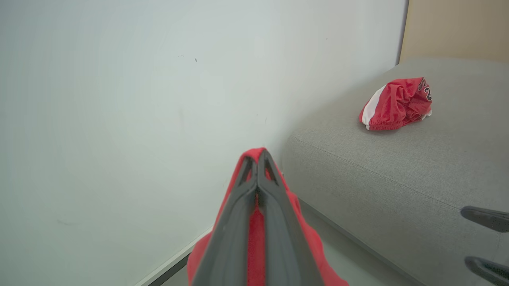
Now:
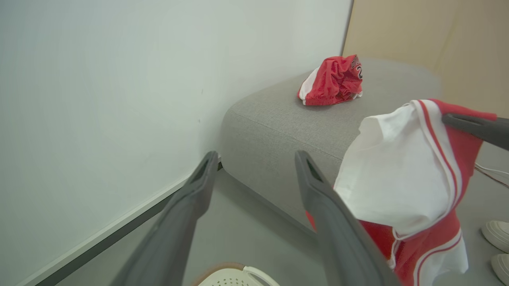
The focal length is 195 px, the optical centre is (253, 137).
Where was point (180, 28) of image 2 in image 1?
[247, 71]
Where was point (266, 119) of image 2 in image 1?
[329, 146]
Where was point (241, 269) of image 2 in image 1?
out of view
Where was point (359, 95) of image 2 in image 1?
[429, 114]
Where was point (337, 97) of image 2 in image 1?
[404, 120]
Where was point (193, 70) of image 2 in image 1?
[258, 103]
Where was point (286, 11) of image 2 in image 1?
[339, 30]
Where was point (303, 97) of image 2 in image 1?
[366, 122]
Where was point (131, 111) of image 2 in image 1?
[212, 145]
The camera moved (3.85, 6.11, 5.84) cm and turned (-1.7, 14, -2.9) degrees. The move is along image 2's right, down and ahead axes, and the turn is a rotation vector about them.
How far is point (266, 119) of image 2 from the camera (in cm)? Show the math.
In image 1: (329, 146)
Lens distortion: small
Corrected for the turn = (329, 146) rotated by (1.7, -14, 2.9) degrees = (278, 142)
Disparity in y = 142 - 119 = 23 px
Pixels from centre = 142 - 137 = 5 px
Depth = (focal length * move down - pixels from centre * move ahead) / disparity = (195 * 6.11 - 5 * 5.84) / 23 = (1191.45 - 29.2) / 23 = 1162.25 / 23 = 50.5 cm
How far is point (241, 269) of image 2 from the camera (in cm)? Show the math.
In image 1: out of view, so can't triangulate
Depth by eye ≈ 37.2 cm
